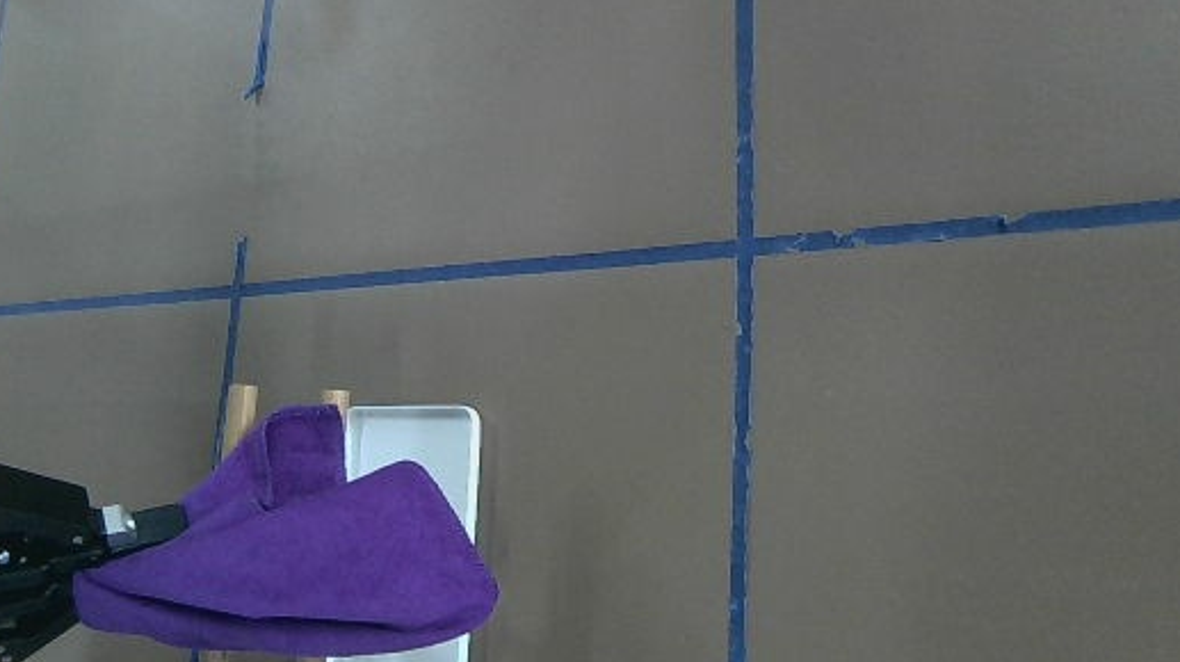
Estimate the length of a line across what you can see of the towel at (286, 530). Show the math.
Physical span ≈ 12.7 cm
Opposite edges: (286, 409), (286, 654)
Apparent span = 654 - 409 = 245 px
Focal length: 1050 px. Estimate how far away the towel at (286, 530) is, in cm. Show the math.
Depth = focal length · physical span / apparent span = 1050 · 12.7 / 245 = 54.4 cm
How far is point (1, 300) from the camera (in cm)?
98.1
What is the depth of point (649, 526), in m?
0.572
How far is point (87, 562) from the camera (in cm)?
51.3
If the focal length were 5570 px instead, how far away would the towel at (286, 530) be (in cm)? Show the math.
Depth = focal length · physical span / apparent span = 5570 · 12.7 / 245 = 288.7 cm
